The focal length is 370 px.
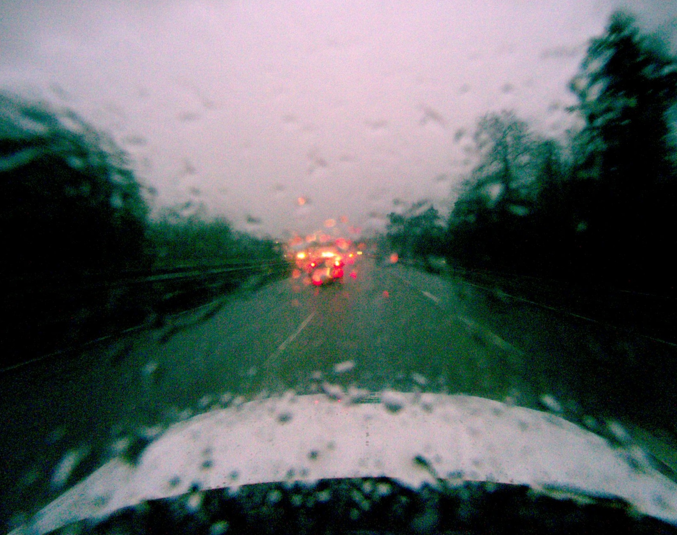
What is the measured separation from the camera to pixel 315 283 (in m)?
16.6

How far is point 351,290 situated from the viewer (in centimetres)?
1650

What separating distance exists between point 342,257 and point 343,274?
74 cm

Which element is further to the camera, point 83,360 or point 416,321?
point 416,321

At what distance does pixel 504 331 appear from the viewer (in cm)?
715

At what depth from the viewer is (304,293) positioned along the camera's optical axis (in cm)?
1648

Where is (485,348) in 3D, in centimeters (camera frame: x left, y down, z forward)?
(-244, 132, 605)

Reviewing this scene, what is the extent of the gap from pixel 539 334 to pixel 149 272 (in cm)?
1021

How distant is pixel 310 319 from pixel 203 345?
277cm

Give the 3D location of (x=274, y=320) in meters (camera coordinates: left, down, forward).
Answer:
(1.46, 1.21, 8.87)

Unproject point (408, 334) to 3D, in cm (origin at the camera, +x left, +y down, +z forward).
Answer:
(-130, 121, 678)

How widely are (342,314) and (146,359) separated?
471cm

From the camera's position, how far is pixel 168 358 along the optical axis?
5.84 meters

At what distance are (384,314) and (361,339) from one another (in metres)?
2.55

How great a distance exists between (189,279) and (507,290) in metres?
12.8

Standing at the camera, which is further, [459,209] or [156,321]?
[459,209]

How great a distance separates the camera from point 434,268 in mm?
30266

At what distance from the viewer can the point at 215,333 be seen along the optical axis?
744 cm

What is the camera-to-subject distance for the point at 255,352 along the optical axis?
612cm

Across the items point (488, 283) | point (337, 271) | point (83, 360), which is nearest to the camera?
point (83, 360)

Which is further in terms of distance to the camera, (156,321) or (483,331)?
(156,321)

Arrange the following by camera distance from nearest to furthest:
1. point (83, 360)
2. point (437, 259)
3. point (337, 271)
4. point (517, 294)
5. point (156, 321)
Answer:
point (83, 360), point (156, 321), point (517, 294), point (337, 271), point (437, 259)

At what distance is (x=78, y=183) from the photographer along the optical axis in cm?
3632
